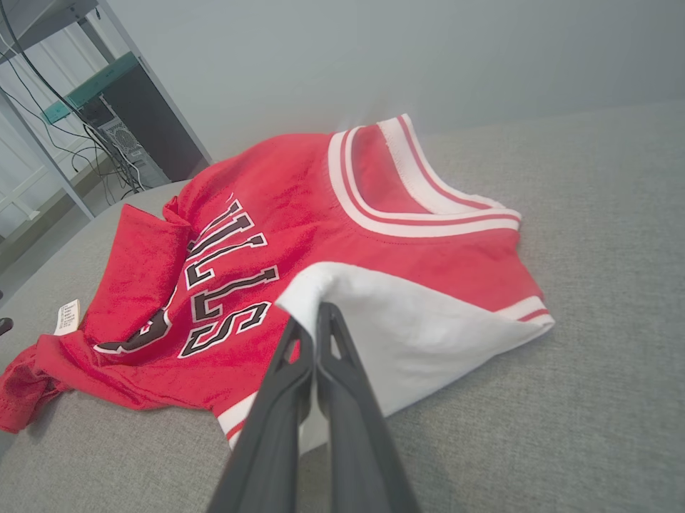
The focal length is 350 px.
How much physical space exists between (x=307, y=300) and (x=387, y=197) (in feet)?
0.56

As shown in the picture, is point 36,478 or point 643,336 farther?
point 36,478

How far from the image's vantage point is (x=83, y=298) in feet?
1.14

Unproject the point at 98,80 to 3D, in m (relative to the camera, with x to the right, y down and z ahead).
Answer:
(-0.724, -0.524, 0.973)

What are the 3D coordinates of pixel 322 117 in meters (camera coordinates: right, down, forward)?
(-0.038, -0.261, 0.660)

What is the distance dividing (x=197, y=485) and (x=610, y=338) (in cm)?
19.7

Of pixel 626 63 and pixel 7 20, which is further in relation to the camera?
pixel 7 20

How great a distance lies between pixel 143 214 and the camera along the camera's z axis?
27.2 centimetres

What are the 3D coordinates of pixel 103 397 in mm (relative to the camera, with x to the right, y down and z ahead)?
(-151, 90, 210)

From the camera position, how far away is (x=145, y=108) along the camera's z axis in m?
1.12

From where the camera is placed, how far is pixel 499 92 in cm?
54.0

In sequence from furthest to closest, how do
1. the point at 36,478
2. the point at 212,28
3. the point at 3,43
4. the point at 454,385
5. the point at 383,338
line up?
1. the point at 3,43
2. the point at 212,28
3. the point at 36,478
4. the point at 454,385
5. the point at 383,338

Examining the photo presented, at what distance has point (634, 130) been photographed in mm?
246

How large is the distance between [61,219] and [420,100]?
5.436 ft

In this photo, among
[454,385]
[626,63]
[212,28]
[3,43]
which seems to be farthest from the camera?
[3,43]

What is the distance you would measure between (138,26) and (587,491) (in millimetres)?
840

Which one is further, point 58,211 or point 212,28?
point 58,211

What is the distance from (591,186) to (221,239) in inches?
9.32

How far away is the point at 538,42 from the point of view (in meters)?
0.48

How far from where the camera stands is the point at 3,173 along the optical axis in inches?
52.37

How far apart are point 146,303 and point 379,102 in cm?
50.1

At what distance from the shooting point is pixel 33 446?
0.745 feet

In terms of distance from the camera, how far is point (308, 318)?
9.2cm
